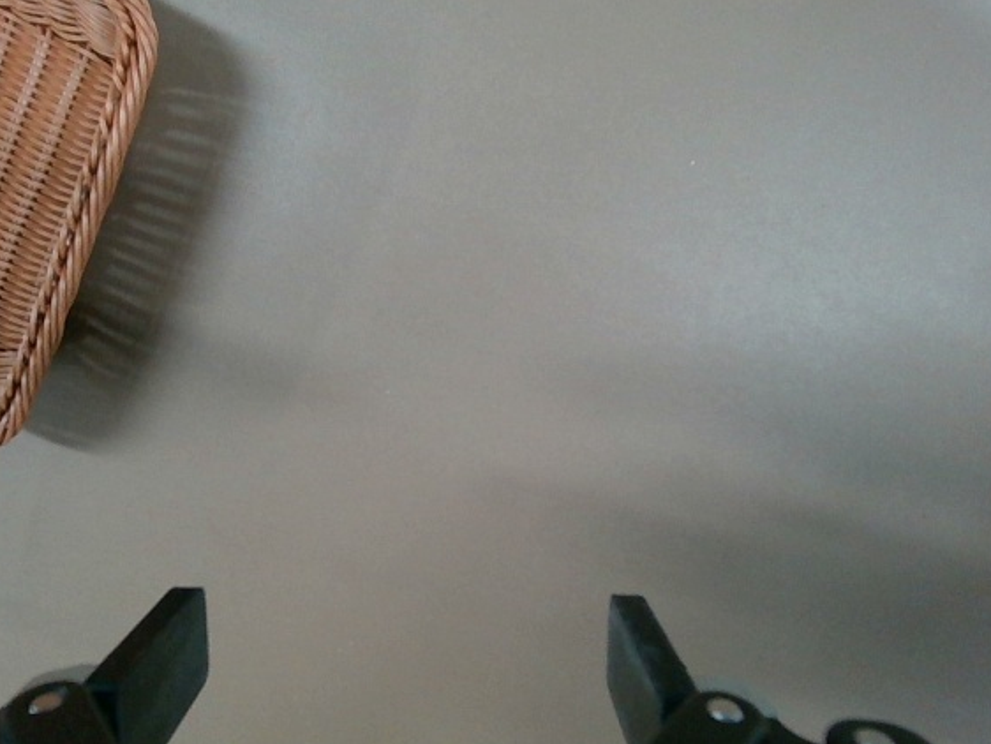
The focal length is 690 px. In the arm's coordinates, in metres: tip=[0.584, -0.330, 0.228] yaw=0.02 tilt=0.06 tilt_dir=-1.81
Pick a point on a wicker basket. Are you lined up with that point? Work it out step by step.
Wicker basket: at (20, 43)
Where the gripper would land: (440, 422)
Gap right in the image ≈ -0.213 m
Gap up in the image ≈ 0.207 m
Image right, in the arm's axes = (cos(yaw), sin(yaw)) = (cos(0.02), sin(0.02)) = (1.000, 0.020)
Image up, in the arm's axes = (-sin(yaw), cos(yaw)) = (-0.020, 1.000)
Move = gap right · image right + gap up · image up = -0.213 · (1.000, 0.020) + 0.207 · (-0.020, 1.000) = (-0.217, 0.203) m
Goal = tip + move = (0.584, -0.330) + (-0.217, 0.203) = (0.367, -0.127) m
Distance to move = √((-0.217)² + 0.203²) = 0.297 m
Lined up (within 0.02 m)? 0.297 ≥ 0.02, so no
